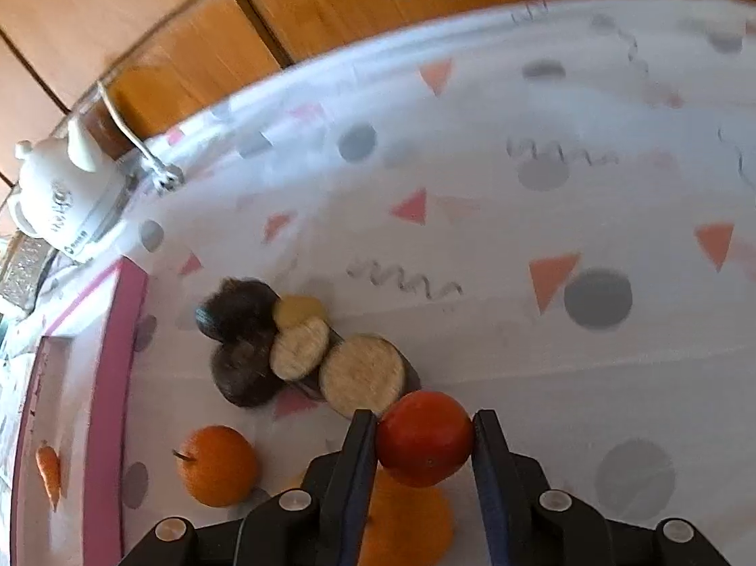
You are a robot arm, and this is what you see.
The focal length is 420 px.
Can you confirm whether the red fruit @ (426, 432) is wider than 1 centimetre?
Yes

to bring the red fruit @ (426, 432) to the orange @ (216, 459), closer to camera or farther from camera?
Farther

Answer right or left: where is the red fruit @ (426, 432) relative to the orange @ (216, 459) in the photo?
Right

